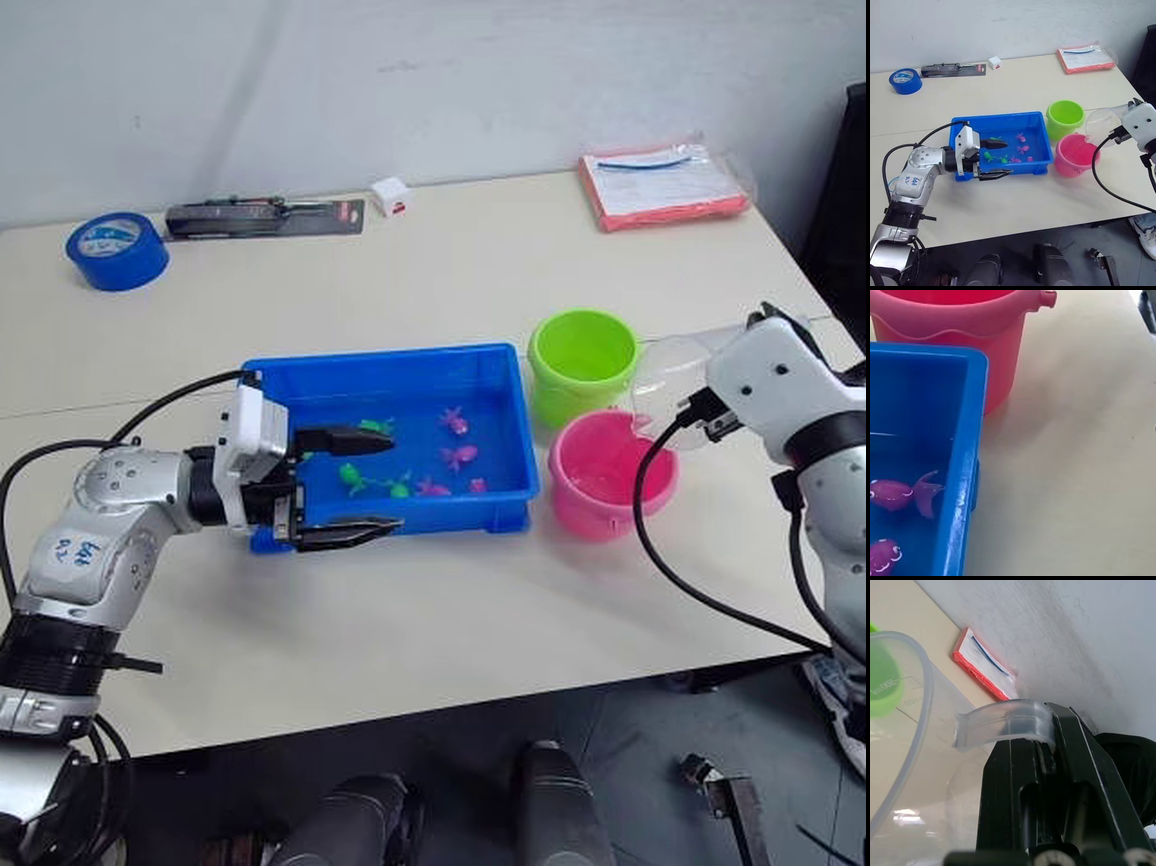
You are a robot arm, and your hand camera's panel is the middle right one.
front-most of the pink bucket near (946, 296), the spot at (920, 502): the spot at (920, 502)
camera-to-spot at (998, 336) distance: 0.266 metres
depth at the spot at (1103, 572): 0.231 metres
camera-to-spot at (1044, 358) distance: 0.383 metres
